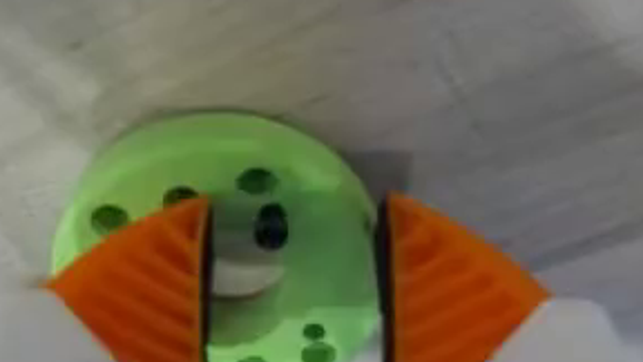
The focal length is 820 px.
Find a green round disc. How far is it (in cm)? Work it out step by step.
Location: (293, 327)
Opposite edges: (114, 142), (358, 349)
Span in the image = √((358 - 114)² + (349 - 142)²) = 320 px
Physical span ≈ 8.5 cm
Depth = focal length × physical span / span in the image = 820 × 8.5 / 320 = 21.8 cm
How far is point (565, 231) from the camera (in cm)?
22.7
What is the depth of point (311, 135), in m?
0.212
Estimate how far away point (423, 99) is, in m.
0.207
